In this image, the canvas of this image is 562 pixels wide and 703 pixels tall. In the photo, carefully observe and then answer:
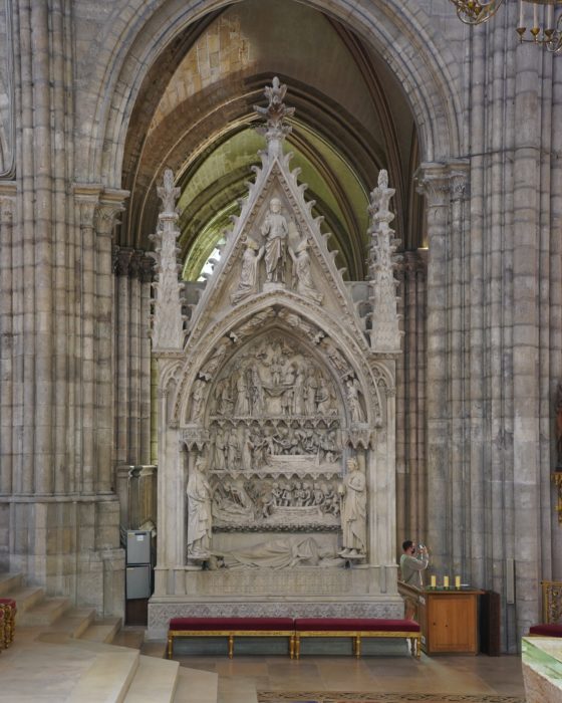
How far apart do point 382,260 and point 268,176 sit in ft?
5.59

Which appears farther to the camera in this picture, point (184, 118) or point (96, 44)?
point (184, 118)

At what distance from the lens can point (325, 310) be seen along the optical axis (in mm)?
12797

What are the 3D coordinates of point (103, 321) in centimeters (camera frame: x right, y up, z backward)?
(-220, 37, -1329)

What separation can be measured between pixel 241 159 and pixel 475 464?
15752 mm

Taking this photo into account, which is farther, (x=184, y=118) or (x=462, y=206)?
(x=184, y=118)

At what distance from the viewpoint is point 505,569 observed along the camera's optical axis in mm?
12508

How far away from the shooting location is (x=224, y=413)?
42.9ft

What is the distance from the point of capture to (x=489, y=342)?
1289 centimetres

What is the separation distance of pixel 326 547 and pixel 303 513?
50 cm

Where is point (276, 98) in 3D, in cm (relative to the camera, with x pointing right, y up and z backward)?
(-5, 307, -1298)

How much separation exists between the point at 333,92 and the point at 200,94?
2.61 m

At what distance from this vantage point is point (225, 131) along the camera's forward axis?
21.7 metres

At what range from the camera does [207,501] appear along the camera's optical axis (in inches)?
496

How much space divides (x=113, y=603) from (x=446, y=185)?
6.60 metres

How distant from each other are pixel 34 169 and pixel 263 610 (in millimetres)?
5898

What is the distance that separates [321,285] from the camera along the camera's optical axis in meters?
12.9

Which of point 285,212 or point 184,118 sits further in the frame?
point 184,118

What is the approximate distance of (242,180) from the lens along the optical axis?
2791 cm

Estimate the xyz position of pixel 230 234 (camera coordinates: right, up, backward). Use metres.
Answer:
(-0.61, 1.40, -12.84)

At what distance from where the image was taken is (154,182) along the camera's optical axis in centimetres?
2069
